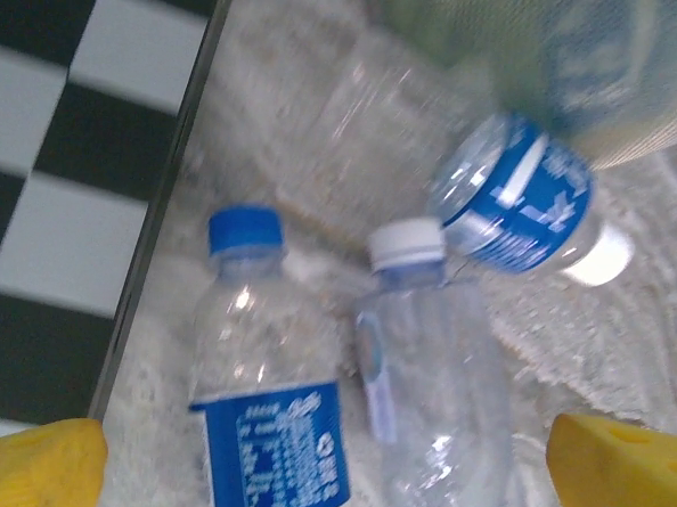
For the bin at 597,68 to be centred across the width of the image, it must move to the left.
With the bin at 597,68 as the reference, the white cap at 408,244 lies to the left in the picture.
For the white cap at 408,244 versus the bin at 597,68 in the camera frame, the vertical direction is down.
